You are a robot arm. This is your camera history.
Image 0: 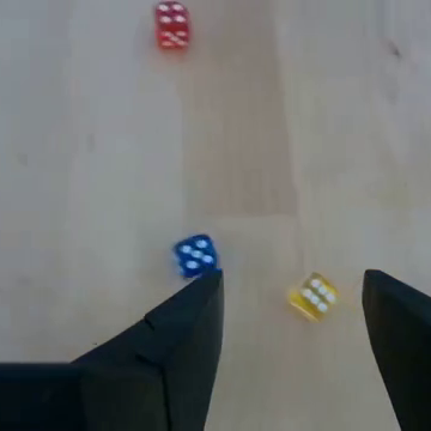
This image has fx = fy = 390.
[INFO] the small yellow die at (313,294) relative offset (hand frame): right 1.3 cm; down 2.6 cm; forward 3.8 cm
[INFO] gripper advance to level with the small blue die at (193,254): 3.4 cm
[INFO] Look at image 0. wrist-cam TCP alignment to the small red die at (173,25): left 4.8 cm; up 7.9 cm
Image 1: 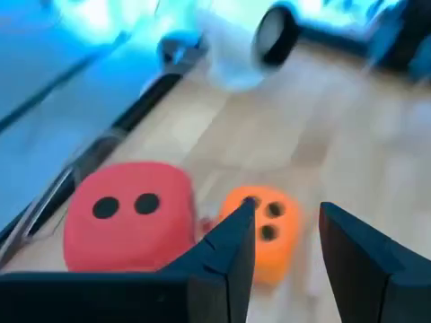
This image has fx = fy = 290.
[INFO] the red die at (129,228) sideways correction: left 10.0 cm
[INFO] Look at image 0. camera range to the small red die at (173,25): 18.1 cm
